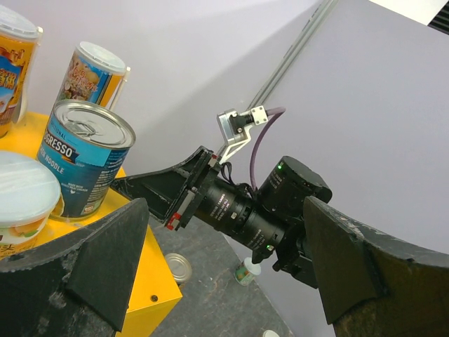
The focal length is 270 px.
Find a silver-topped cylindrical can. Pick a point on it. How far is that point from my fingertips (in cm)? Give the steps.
Where the fingertips would meet: pixel (224, 203), depth ~ 14.9 cm
Silver-topped cylindrical can: pixel (179, 267), depth ~ 66.6 cm
Forward = object depth - fingertip depth = 66.6 - 14.9 = 51.7 cm
Right of the fingertips ~ -11.7 cm
Down from the fingertips ~ 22.3 cm
Straight-line distance = sqrt(forward**2 + right**2 + down**2) = sqrt(51.7**2 + (-11.7)**2 + 22.3**2) = 57.5 cm
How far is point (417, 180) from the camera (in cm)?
73.5
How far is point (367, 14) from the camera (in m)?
0.840
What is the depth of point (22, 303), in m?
0.060
